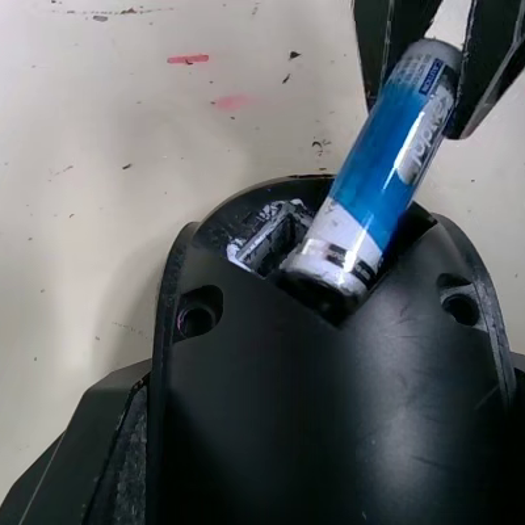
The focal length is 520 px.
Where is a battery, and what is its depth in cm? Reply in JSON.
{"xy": [343, 246], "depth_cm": 8.4}
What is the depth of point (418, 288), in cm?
8.3
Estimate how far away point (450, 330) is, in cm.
8.1
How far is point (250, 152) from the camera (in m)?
0.127
